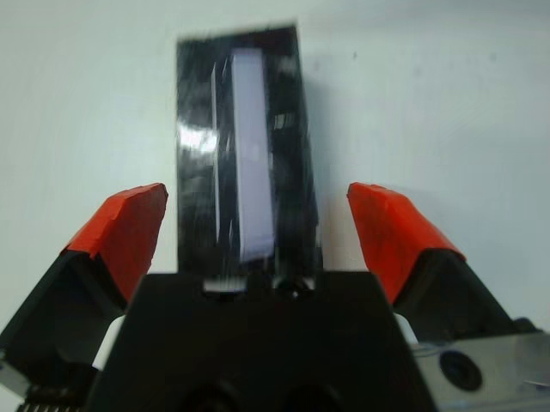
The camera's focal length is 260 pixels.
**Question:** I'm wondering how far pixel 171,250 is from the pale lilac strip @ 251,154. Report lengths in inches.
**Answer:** approximately 2.9 inches

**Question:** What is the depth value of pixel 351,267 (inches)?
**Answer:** approximately 4.8 inches

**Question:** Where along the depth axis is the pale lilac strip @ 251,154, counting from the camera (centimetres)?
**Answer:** approximately 11.0 centimetres

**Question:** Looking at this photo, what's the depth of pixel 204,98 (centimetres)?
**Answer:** approximately 11.8 centimetres

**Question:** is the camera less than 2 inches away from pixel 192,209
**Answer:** nope

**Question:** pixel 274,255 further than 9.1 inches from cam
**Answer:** nope

